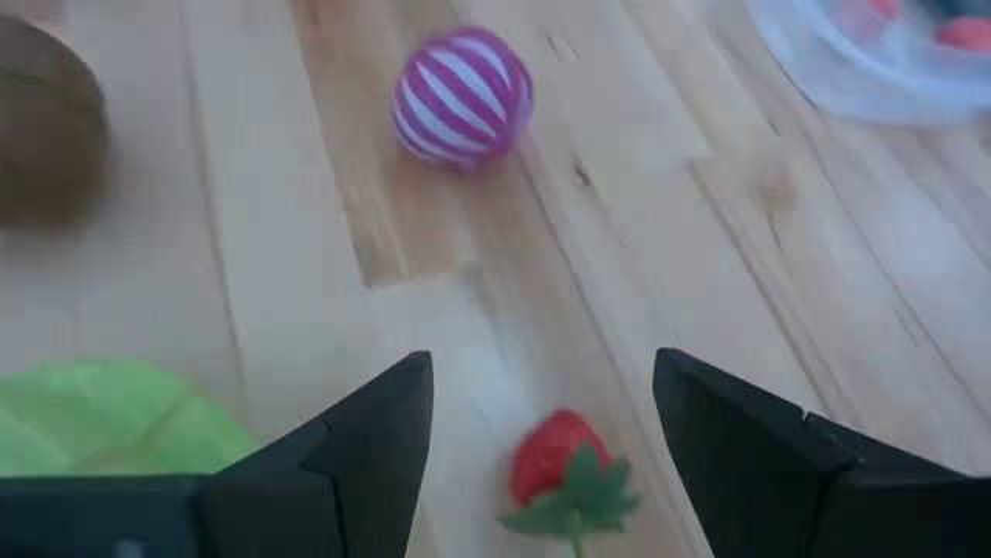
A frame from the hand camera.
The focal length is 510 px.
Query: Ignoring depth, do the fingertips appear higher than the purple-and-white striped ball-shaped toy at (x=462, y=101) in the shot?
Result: No.
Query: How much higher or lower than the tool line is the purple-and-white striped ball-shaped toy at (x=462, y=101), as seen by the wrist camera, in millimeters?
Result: Just 53 mm up.
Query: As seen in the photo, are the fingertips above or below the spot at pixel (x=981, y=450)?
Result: In the photo, the fingertips are above the spot at pixel (x=981, y=450).
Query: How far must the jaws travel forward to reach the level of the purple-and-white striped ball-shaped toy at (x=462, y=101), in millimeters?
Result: I'd say 86 mm.
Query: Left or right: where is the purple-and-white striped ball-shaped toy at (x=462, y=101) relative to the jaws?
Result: It's left for the purple-and-white striped ball-shaped toy at (x=462, y=101).
